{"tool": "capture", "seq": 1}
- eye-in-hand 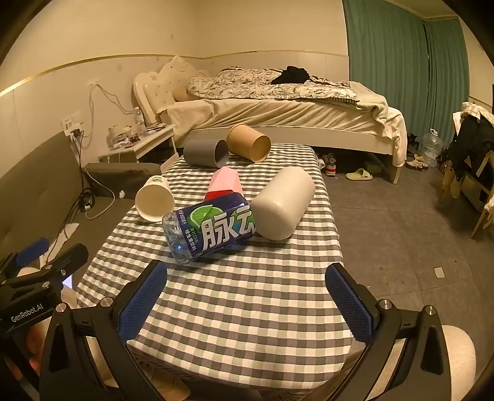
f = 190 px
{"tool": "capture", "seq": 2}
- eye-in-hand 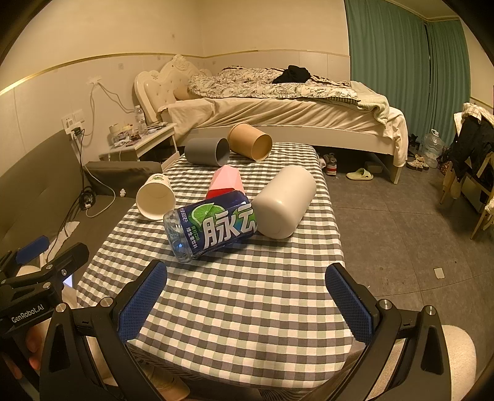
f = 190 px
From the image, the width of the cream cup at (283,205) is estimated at 6.6 centimeters.
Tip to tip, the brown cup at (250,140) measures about 11.6 centimeters.
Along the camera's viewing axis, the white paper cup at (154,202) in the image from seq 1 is 31.1 centimeters out.
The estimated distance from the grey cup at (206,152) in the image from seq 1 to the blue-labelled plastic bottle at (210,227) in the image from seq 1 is 26.4 centimeters.
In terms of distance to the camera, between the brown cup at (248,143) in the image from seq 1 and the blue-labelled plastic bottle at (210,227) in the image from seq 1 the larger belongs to the brown cup.
